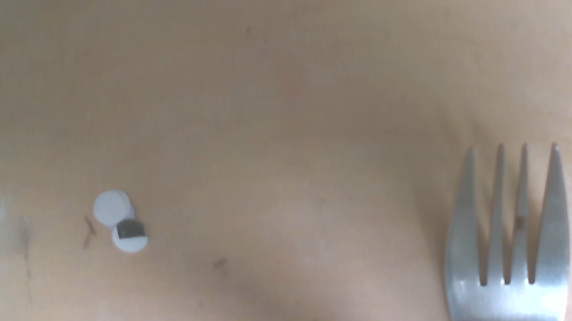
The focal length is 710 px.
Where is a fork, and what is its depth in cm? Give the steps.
Location: (507, 319)
Endpoints: (446, 289), (566, 289)
Apparent size = 566 − 446 = 120 px
True size ≈ 2.7 cm
Depth = focal length × true size / apparent size = 710 × 2.7 / 120 = 16.0 cm
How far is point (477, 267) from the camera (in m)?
0.164
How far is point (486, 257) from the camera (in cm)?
16.5
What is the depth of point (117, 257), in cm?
16.9
